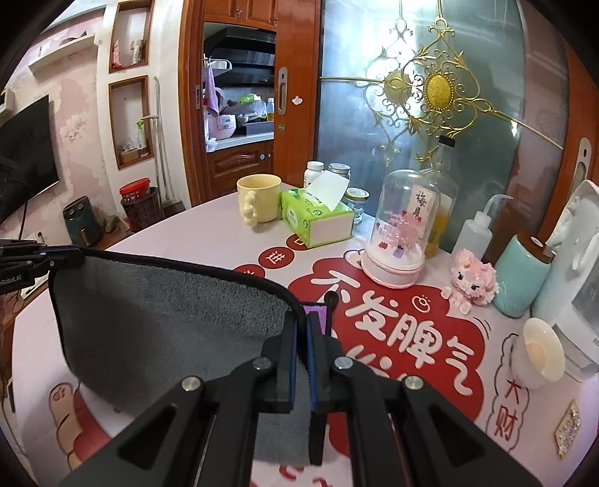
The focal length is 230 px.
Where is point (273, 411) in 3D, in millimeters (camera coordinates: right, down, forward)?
(-8, 46, 58)

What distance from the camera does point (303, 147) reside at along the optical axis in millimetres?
593

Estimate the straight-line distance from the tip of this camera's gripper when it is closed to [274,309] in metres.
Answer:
0.018

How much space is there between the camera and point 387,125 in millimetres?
446

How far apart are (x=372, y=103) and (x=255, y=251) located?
0.437 m

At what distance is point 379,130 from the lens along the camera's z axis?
1.521 ft

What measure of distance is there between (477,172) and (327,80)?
42.0cm

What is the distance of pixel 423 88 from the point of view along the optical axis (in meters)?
0.329

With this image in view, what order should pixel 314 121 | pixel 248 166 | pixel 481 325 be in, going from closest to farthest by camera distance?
pixel 481 325 < pixel 314 121 < pixel 248 166

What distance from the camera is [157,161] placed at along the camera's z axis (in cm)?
123.7

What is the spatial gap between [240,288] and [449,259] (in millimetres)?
439

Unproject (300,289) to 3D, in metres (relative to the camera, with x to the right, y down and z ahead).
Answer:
(-0.001, 0.046, 0.334)

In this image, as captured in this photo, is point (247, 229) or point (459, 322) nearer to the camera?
point (459, 322)

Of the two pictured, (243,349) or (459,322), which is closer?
(243,349)

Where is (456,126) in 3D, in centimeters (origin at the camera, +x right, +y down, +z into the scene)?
(31.2, -26.4, 32.3)

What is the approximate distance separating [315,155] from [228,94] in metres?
1.510

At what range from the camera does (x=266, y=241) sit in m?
0.426

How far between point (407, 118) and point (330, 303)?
0.430 m

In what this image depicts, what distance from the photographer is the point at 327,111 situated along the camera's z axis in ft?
1.680

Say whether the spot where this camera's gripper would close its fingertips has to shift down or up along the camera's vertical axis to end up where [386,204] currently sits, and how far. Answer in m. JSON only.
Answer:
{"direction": "up", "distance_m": 0.115}

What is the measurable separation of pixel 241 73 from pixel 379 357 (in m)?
2.171

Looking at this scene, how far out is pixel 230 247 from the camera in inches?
16.01

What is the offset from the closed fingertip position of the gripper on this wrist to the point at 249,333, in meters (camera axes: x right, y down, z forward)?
(-0.035, 0.014, 0.015)

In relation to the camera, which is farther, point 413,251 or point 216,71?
point 216,71

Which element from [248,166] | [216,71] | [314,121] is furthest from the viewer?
[248,166]

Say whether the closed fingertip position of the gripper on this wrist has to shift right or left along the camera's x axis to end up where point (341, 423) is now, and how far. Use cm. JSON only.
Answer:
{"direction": "right", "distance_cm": 4.1}

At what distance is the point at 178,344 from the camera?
14.7cm
